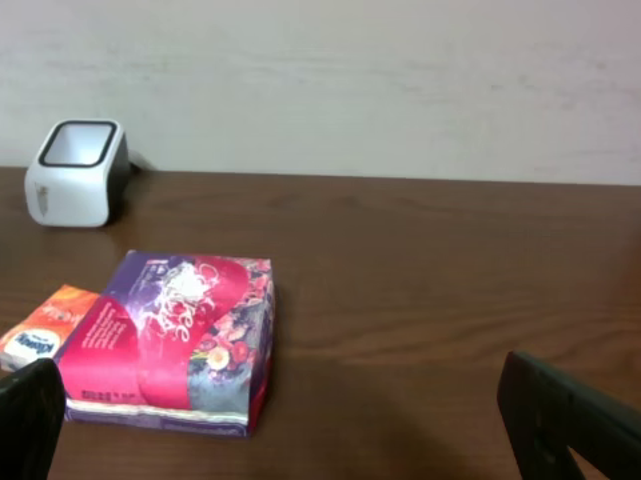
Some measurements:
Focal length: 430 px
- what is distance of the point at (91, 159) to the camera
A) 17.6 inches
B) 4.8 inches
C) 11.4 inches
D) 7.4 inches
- A) 17.6 inches
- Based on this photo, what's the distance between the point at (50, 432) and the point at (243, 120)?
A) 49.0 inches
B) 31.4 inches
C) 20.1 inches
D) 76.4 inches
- C) 20.1 inches
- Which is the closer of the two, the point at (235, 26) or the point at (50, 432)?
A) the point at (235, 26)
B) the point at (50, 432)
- B) the point at (50, 432)
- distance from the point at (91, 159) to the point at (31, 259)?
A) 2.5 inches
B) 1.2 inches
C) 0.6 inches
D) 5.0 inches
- D) 5.0 inches
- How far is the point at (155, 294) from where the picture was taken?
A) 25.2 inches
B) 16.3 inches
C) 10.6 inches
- C) 10.6 inches
